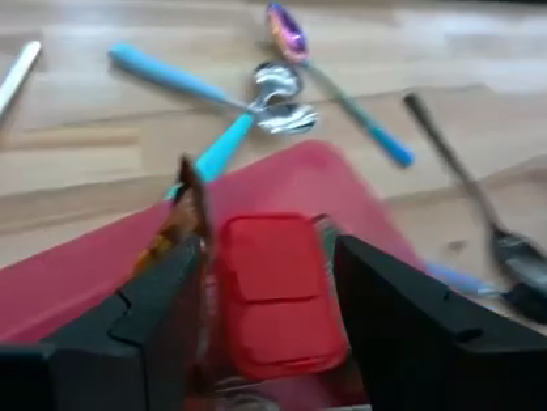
Operator: Which side of the brown packet located at (183, 207), left or right in the camera view, faces away from the red-lidded jar located at (268, 293)?
Robot: Left.
Operator: Suppose the picture is drawn on a screen starting at its top row. Which shows up first, the red-lidded jar located at (268, 293) or the brown packet located at (183, 207)?
Robot: The brown packet.
Operator: In OpenGL-style texture coordinates with v = 0 at the bottom of the image, which has the smaller v, the red-lidded jar located at (268, 293) or the brown packet located at (183, 207)?
Robot: The red-lidded jar.
Operator: Suppose the brown packet located at (183, 207) leans over sideways onto the red-lidded jar located at (268, 293). Which side of the brown packet located at (183, 207) should be propped, right or left, camera's view?
Robot: Right.
